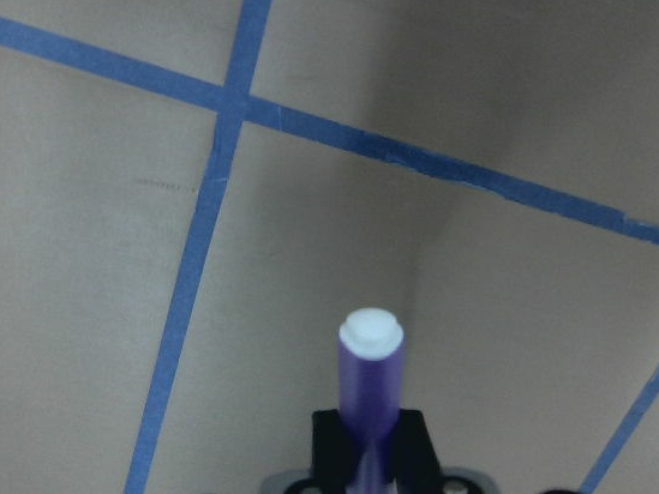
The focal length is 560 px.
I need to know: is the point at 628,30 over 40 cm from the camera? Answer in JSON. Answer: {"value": false}
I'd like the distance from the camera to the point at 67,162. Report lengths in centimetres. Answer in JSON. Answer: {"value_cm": 22}
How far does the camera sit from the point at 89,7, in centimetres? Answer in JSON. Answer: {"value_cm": 20}
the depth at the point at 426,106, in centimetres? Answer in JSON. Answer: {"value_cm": 22}
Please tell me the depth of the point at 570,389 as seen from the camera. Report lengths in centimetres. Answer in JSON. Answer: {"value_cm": 29}
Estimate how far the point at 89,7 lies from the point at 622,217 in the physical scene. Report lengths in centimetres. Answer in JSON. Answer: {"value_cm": 23}
